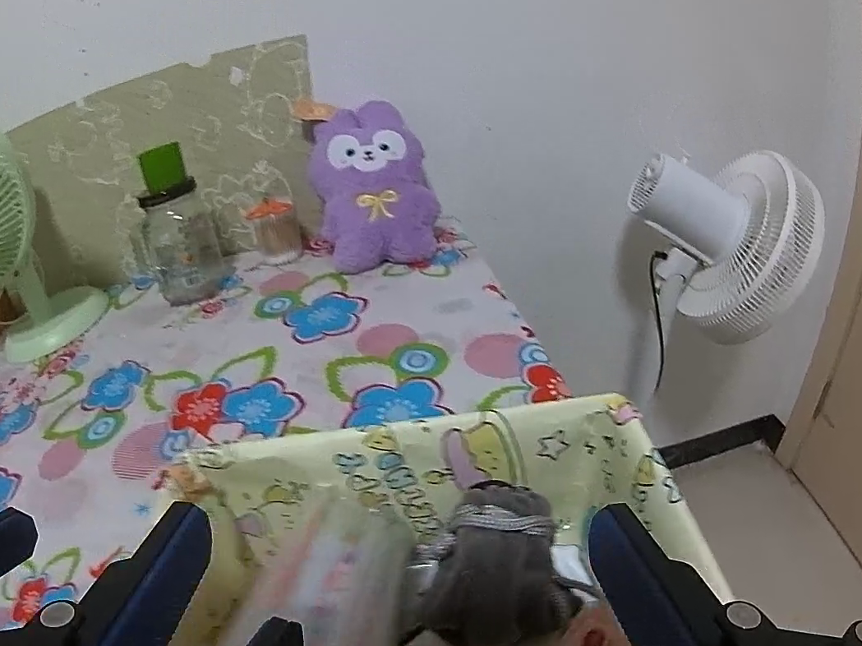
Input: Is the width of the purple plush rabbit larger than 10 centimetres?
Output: yes
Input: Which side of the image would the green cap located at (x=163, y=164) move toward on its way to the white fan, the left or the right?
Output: right
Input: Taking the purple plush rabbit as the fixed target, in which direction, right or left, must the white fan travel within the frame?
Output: left
